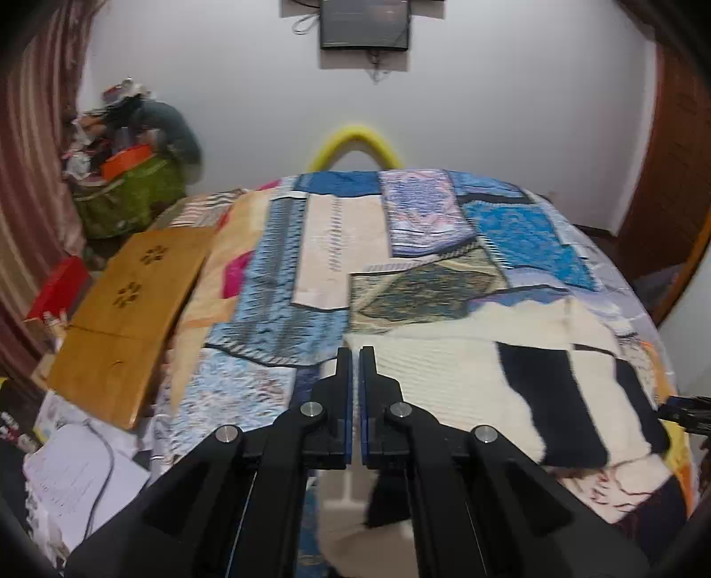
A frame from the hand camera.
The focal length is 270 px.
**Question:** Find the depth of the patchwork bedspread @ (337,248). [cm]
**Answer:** 51.1 cm

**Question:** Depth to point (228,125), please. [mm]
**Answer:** 1131 mm

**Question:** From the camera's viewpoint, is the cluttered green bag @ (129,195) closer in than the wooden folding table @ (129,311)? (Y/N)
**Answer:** N

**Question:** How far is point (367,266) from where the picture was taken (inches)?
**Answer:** 19.2 in

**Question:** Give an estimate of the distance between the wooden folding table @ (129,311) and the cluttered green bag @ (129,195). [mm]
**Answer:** 897 mm

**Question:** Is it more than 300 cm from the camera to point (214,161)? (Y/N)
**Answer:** N

